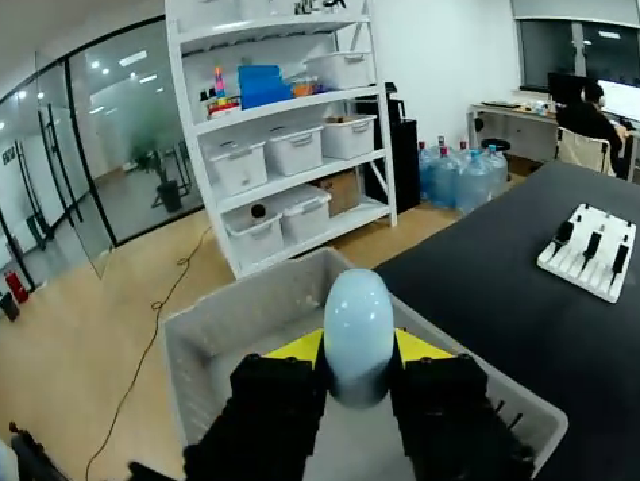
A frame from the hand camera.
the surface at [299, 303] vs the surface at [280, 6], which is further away The surface at [280, 6].
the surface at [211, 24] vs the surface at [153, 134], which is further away The surface at [153, 134].
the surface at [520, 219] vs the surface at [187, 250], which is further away The surface at [187, 250].
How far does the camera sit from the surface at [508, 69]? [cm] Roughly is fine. Roughly 226 cm.
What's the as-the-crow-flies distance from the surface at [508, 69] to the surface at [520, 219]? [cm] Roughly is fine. Roughly 311 cm.
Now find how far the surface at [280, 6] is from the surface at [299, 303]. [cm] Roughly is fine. Roughly 192 cm.
